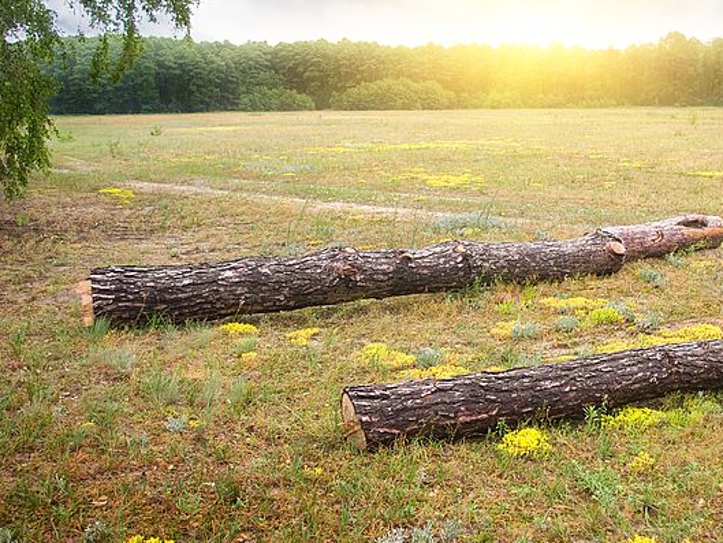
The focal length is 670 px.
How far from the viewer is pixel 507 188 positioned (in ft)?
76.3

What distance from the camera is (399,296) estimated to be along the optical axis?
11.1m

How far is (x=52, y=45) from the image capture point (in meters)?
16.3

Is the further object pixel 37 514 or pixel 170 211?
pixel 170 211

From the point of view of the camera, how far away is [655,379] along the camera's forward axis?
6.63 m

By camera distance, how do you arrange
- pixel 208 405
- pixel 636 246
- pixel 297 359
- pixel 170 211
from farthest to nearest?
pixel 170 211, pixel 636 246, pixel 297 359, pixel 208 405

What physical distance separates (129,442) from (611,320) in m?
6.63

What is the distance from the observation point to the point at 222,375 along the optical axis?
8.22 meters

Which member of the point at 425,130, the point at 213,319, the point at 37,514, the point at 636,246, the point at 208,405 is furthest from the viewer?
the point at 425,130

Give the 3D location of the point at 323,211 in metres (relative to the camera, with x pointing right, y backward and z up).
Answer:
(-0.98, -18.92, 1.64)

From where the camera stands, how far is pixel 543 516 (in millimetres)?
5026

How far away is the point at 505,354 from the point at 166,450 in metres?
4.15

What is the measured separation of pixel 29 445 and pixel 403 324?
506 cm

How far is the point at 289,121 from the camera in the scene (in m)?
73.4

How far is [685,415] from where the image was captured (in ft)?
20.7

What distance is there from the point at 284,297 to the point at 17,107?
851 centimetres

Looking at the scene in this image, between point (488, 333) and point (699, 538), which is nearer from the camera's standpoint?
point (699, 538)

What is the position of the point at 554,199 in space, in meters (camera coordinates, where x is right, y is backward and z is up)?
(6.19, -20.92, 2.33)

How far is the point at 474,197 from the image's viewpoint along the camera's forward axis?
2160 cm

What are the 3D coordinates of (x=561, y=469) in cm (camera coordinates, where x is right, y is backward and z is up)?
(176, -562, -175)

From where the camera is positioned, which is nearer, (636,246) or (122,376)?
(122,376)

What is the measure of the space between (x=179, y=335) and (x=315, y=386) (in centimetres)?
275

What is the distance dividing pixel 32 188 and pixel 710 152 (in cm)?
3000
